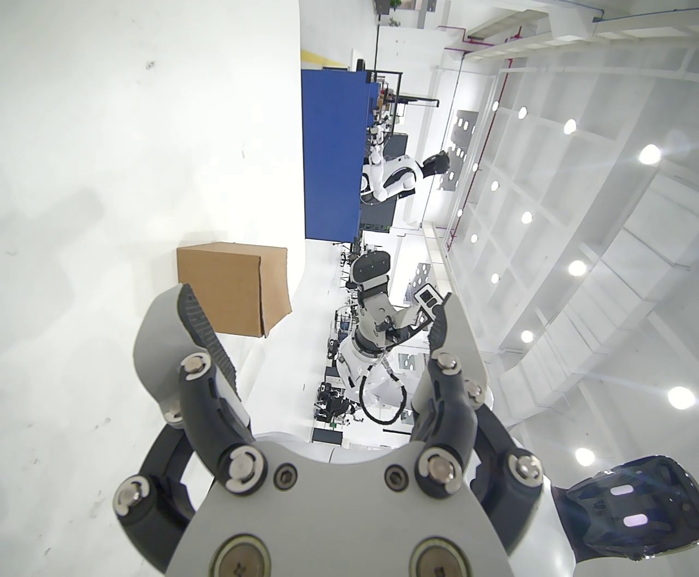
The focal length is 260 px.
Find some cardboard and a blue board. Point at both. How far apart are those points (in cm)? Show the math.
Cardboard: at (238, 283), depth ~ 23.9 cm
Blue board: at (338, 99), depth ~ 84.7 cm
Difference in the image plane ~ 64.8 cm
Depth difference = 84.7 - 23.9 = 60.8 cm
Distance = sqrt(difference in the image plane**2 + depth difference**2) = sqrt(64.8**2 + 60.8**2) = 88.9 cm
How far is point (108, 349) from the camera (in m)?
0.176
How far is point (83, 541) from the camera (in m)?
0.157
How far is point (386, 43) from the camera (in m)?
5.948
